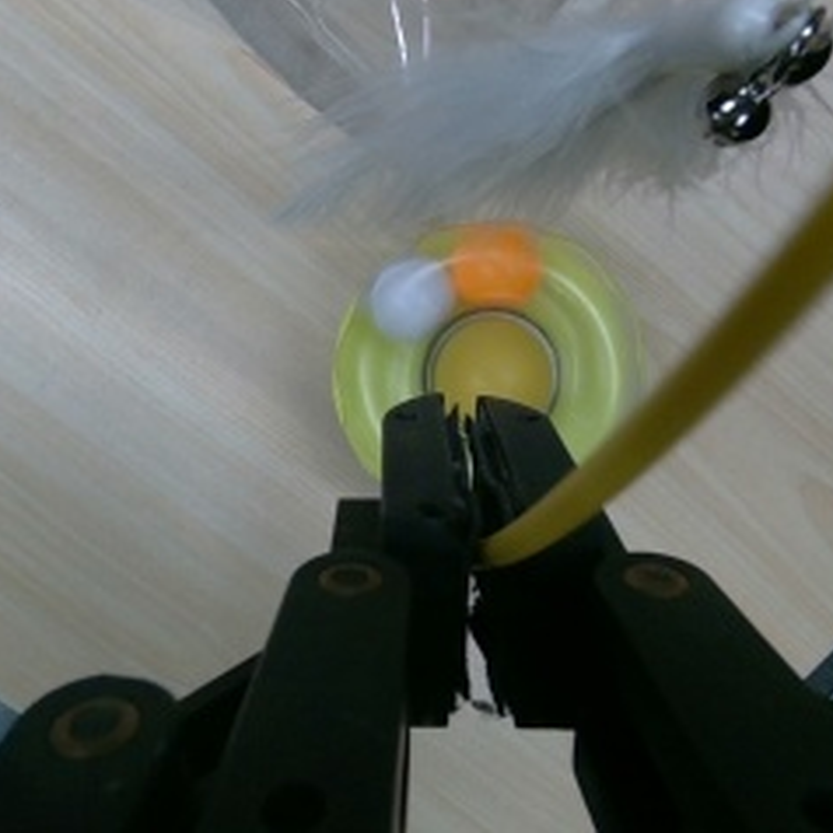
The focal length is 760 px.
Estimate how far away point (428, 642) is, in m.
0.081
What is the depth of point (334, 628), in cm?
6.6
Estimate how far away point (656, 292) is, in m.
0.255
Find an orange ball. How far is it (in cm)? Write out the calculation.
Location: (495, 267)
Opposite edges: (449, 266), (540, 266)
Apparent size = 540 - 449 = 91 px
Physical size ~ 2.5 cm
Distance from the camera = focal length * physical size / apparent size = 760 * 2.5 / 91 = 20.9 cm
